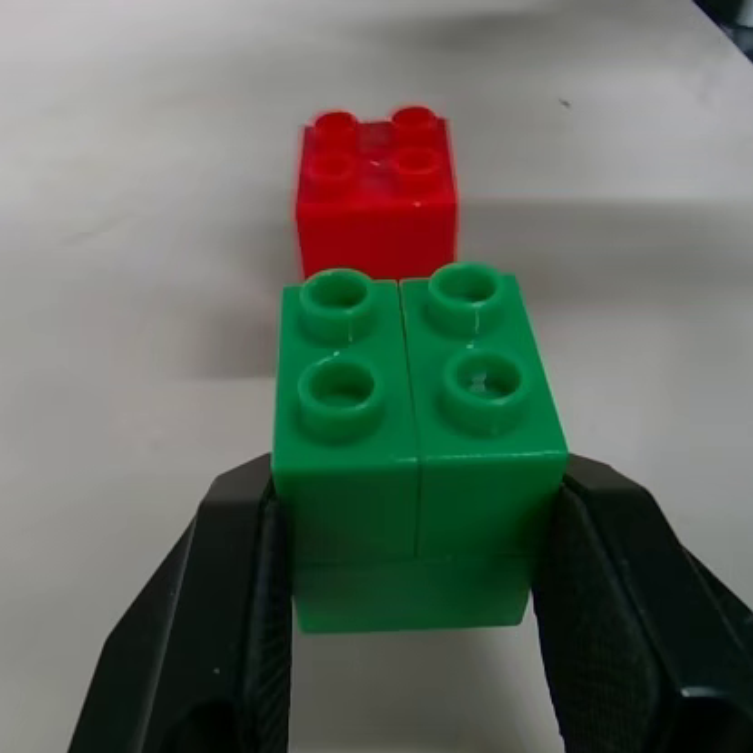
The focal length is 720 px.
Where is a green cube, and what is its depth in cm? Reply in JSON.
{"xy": [492, 449], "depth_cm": 7.8}
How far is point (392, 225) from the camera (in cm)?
13.9
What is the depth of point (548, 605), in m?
0.09
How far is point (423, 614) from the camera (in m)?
0.10
